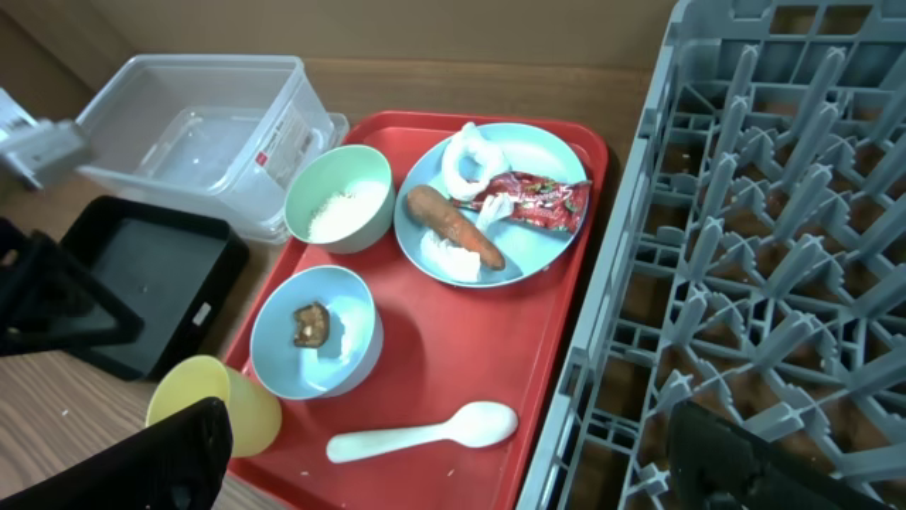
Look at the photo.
- How far is it from the fingertips to the dishwasher rack at 766,213? Answer in cm.
- around 37.7 centimeters
